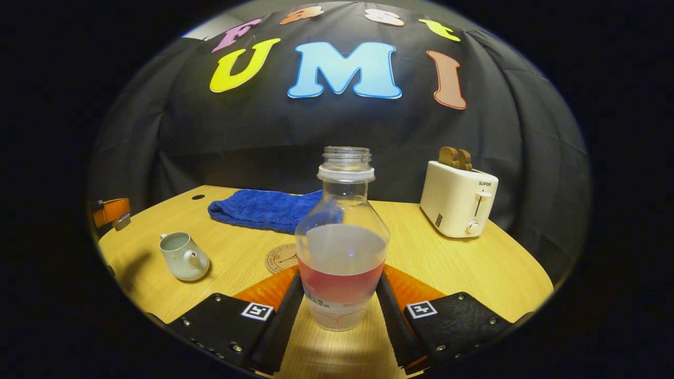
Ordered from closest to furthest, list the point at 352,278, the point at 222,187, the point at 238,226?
the point at 352,278 → the point at 238,226 → the point at 222,187

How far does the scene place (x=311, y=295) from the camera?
0.329ft

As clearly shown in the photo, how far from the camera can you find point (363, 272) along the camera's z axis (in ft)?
0.28

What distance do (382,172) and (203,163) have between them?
76.7 cm

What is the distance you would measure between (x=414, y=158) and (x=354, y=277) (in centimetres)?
48.7

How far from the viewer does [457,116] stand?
1.310ft

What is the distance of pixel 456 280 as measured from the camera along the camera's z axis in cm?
17.9

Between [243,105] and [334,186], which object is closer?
[334,186]

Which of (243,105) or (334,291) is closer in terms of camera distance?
(334,291)

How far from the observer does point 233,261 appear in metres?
0.22

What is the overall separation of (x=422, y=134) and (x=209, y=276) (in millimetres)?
646

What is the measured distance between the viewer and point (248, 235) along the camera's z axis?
0.31m

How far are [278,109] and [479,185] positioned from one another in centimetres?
60.4

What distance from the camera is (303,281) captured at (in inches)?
4.06

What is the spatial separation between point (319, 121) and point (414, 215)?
0.42 metres

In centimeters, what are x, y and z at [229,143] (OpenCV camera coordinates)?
(-42.5, -22.1, 53.2)

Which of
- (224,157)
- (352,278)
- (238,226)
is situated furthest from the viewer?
(224,157)

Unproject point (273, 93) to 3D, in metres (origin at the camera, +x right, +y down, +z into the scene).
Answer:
(-0.222, -0.392, 0.451)

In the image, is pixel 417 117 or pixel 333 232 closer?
pixel 333 232

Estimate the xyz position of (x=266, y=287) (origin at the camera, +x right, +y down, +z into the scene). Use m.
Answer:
(-0.050, 0.075, 0.094)

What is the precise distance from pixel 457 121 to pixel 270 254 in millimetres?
660

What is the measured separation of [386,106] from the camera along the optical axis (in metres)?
0.43

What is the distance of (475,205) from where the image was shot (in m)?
0.25
